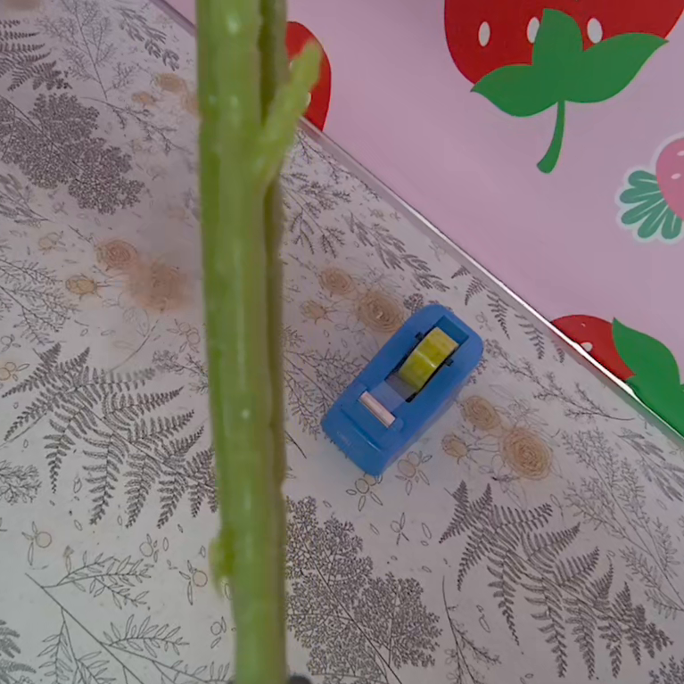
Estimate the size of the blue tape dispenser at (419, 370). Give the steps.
True size ≈ 12.1 cm
Edge pixels: (345, 452), (464, 323)
Apparent size = √((464 − 345)² + (452 − 323)²) = 176 px
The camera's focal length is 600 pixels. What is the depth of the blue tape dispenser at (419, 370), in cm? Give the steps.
Depth = focal length × true size ÷ apparent size = 600 × 12.1 ÷ 176 = 41.2 cm
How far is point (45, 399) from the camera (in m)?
0.378
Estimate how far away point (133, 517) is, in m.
0.350
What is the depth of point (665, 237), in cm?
45.4
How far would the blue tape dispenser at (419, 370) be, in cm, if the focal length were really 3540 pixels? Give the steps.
Depth = focal length × true size ÷ apparent size = 3540 × 12.1 ÷ 176 = 243.4 cm
